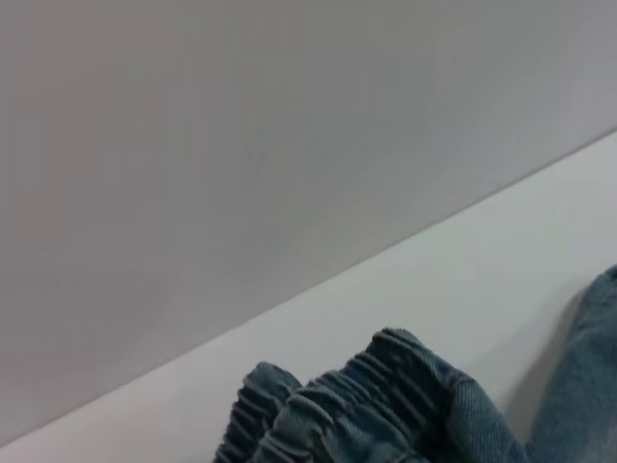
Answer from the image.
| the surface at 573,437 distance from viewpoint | 0.30 metres |
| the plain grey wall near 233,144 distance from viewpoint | 0.30 metres |
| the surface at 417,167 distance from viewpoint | 0.40 metres |
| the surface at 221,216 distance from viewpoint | 0.32 metres |
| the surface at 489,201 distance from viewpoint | 0.47 metres |
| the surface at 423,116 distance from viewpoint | 0.38 metres |
